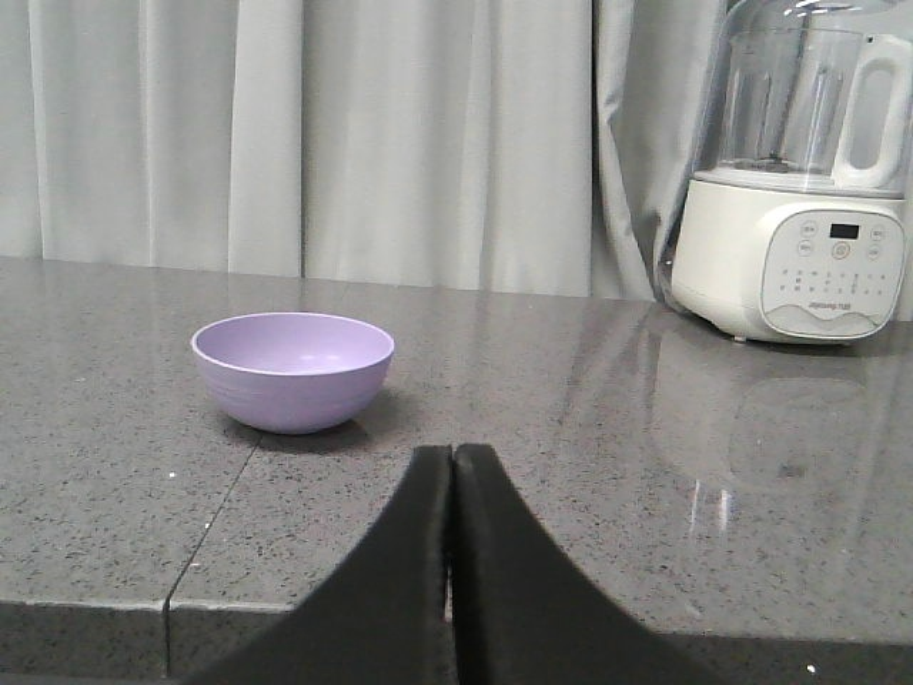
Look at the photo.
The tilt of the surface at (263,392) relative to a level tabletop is 74°.
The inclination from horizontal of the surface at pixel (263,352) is 64°.
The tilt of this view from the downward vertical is 73°.
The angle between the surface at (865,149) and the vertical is 7°.
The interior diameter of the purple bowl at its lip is 127 mm.
